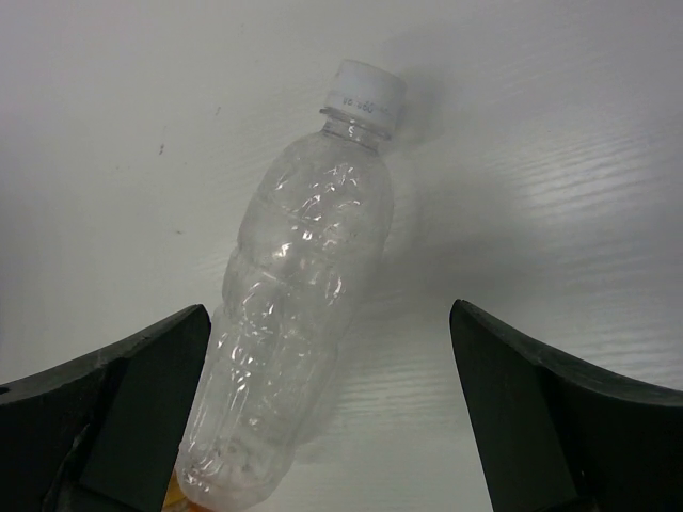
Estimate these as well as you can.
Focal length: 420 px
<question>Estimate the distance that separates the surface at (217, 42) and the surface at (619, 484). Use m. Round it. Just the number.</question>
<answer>0.26</answer>
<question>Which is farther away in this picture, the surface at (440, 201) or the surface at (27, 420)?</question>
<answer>surface at (440, 201)</answer>
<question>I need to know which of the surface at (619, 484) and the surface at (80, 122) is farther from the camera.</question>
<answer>surface at (80, 122)</answer>
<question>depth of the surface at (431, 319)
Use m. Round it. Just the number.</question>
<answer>0.21</answer>
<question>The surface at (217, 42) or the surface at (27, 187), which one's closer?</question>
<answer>surface at (217, 42)</answer>
